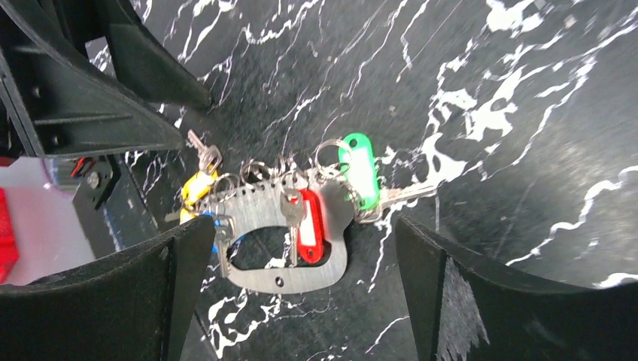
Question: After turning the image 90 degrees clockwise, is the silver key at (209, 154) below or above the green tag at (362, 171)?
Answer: Above

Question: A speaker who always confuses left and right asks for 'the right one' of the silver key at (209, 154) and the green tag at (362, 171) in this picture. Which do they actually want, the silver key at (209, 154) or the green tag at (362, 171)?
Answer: The silver key

